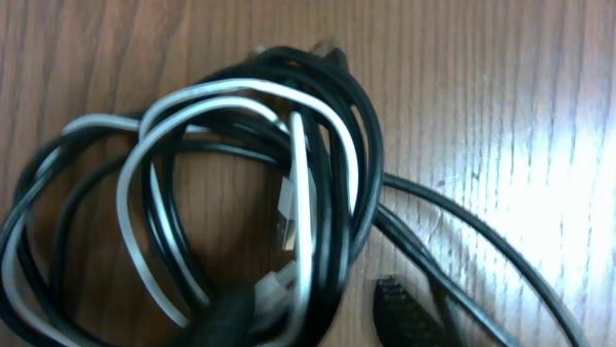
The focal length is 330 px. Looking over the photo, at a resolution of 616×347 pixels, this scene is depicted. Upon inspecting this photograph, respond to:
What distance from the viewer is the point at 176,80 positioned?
140 mm

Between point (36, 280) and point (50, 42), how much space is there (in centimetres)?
9.9

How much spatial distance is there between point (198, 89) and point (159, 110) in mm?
19

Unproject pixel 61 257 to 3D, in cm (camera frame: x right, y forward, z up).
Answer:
(-10.1, 13.7, -3.4)

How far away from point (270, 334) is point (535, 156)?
0.122 meters

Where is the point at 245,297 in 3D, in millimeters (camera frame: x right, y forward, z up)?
(-15, 82, -30)

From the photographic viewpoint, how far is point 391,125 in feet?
0.443

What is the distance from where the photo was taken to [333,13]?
0.139 m

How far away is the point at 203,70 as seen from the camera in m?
0.140

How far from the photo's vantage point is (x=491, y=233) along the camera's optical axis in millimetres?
130

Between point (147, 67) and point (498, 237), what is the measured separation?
0.160 meters

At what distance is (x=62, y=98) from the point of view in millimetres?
142

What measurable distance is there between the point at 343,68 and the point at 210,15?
0.199ft

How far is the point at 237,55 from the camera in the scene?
13.9 centimetres

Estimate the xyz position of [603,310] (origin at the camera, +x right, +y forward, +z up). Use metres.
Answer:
(0.117, 0.128, -0.055)

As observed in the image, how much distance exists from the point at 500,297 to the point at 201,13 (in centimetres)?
17.0

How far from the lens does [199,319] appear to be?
0.067 meters

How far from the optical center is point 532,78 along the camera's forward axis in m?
0.134
